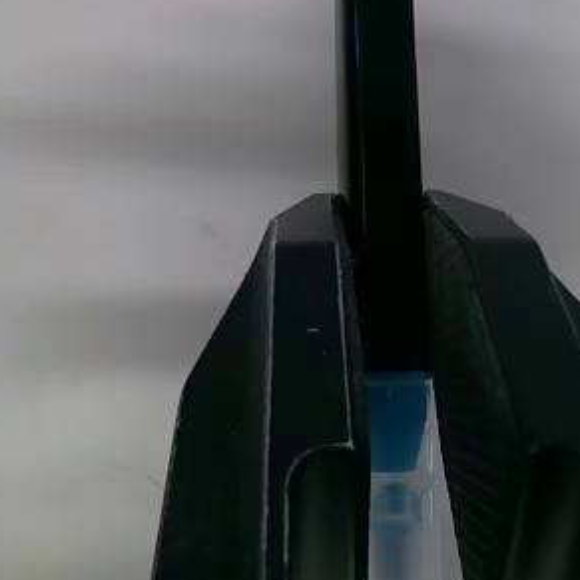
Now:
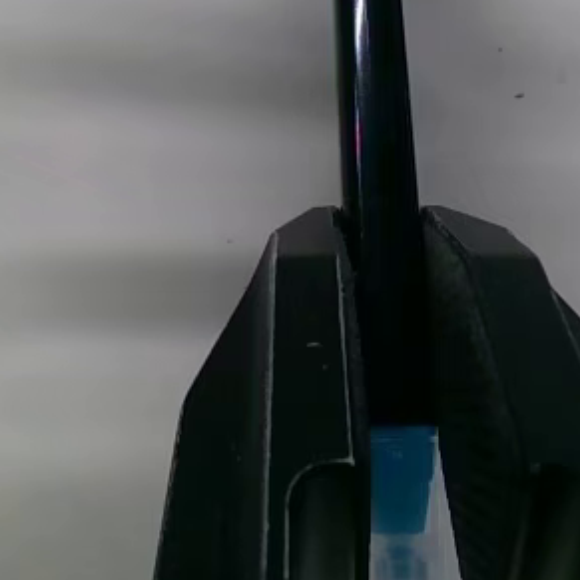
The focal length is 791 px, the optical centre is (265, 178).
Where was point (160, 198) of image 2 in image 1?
[144, 120]
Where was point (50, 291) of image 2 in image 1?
[37, 202]
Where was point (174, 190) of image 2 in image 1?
[157, 113]
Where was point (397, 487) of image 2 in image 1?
on the gripper
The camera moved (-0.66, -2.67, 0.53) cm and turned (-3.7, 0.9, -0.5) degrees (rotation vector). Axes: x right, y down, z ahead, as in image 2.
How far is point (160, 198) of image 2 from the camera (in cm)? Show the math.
Same point in image 1: (144, 120)
Lens distortion: small
Corrected for the turn = (144, 120) rotated by (3.7, -0.9, 0.5) degrees = (131, 67)
Parallax in y = 67 − 198 = -131 px
Pixels from centre = 67 − 178 = -111 px
Depth = (focal length × move down − pixels from centre × move ahead) ÷ parallax = (791 × (-2.67) − (-111) × 0.53) ÷ (-131) = (-2111.97 − (-58.83)) ÷ (-131) = -2053.14 ÷ (-131) = 15.7 cm
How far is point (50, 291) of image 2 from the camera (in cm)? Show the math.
Same point in image 1: (37, 202)
Lens distortion: small
Corrected for the turn = (37, 202) rotated by (3.7, -0.9, 0.5) degrees = (23, 149)
Parallax in y = 149 − 291 = -142 px
Pixels from centre = 149 − 178 = -29 px
Depth = (focal length × move down − pixels from centre × move ahead) ÷ parallax = (791 × (-2.67) − (-29) × 0.53) ÷ (-142) = (-2111.97 − (-15.37)) ÷ (-142) = -2096.6 ÷ (-142) = 14.8 cm
